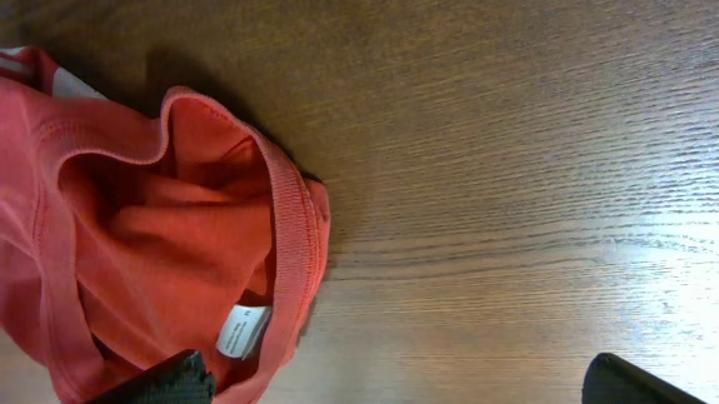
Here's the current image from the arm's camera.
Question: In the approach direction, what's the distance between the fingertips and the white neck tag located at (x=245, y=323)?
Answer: around 8.3 centimetres

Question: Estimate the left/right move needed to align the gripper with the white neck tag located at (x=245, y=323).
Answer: left by 7.2 centimetres

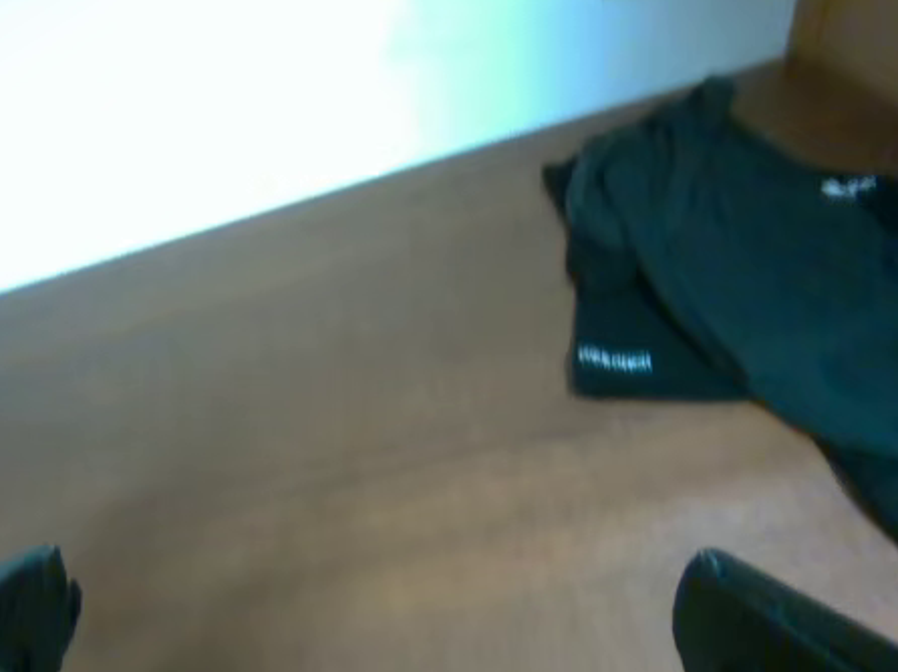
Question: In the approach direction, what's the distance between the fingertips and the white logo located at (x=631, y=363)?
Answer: around 36.7 centimetres

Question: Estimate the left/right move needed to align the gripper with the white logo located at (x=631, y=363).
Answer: right by 19.1 centimetres

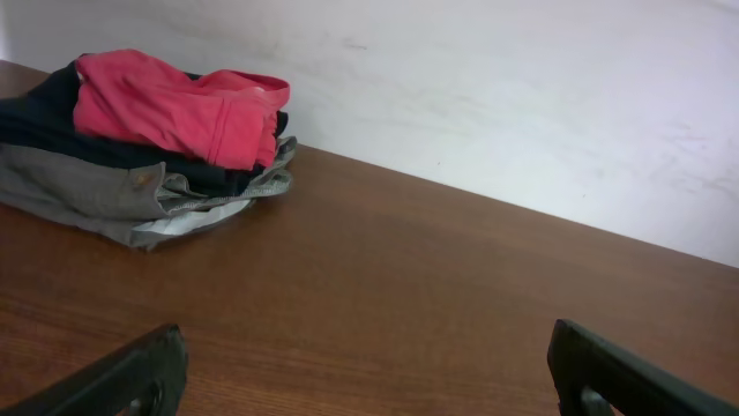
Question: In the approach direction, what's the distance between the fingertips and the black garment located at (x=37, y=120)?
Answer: around 27.3 centimetres

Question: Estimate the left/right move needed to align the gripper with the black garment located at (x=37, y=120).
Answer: left by 30.9 centimetres

